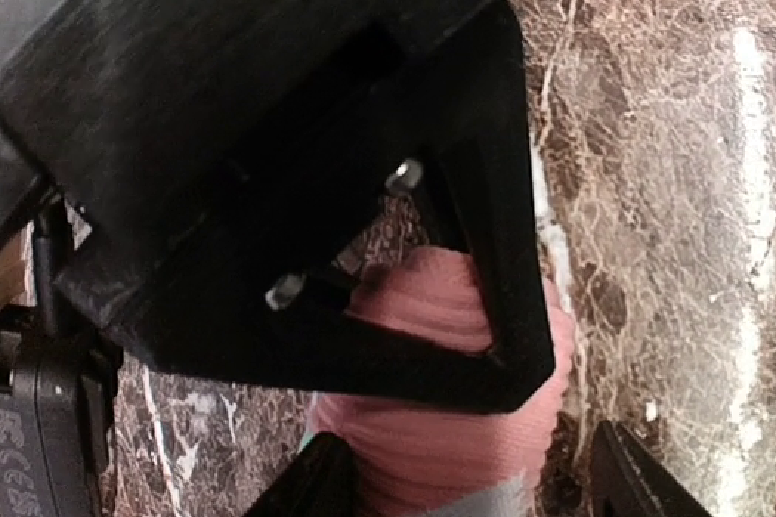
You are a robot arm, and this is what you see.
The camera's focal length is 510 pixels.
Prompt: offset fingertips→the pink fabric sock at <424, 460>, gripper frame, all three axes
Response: left by 1.0 centimetres, down by 0.7 centimetres and forward by 0.2 centimetres

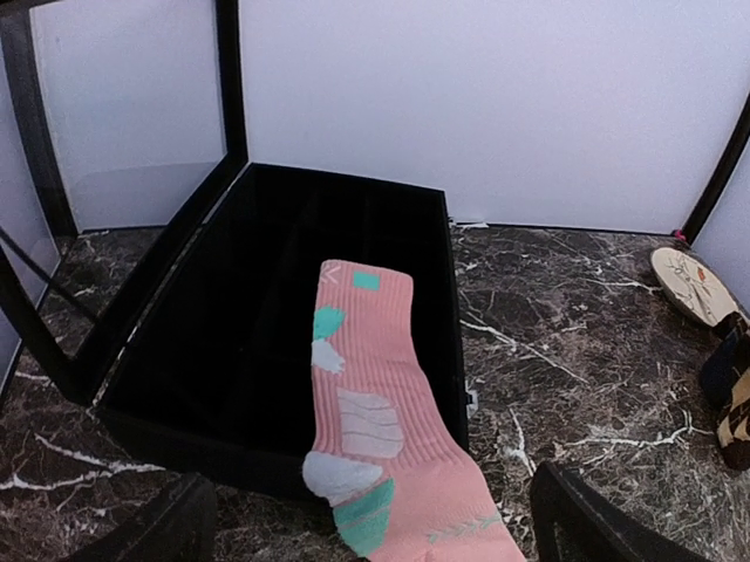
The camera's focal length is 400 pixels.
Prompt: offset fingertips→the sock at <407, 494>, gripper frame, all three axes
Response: right by 2.1 centimetres, down by 10.6 centimetres and forward by 7.6 centimetres

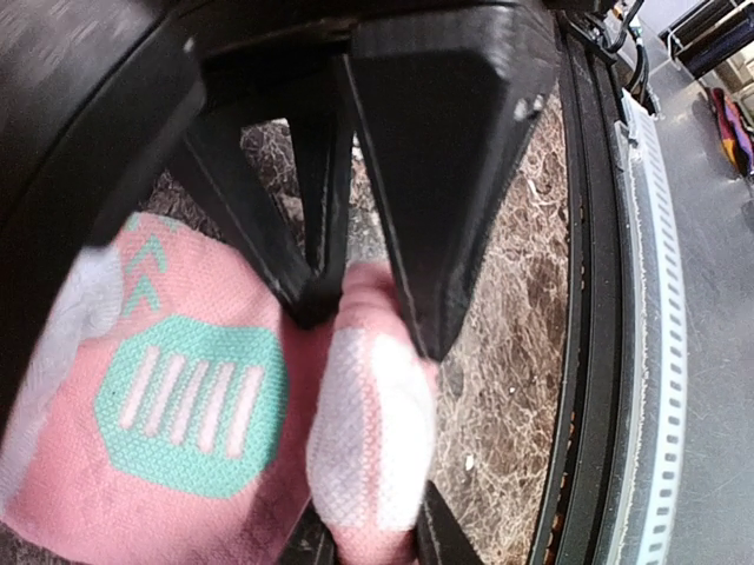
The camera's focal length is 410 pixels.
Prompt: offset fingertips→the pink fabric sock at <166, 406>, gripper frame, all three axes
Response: left by 4.6 centimetres, up by 2.7 centimetres and back by 0.0 centimetres

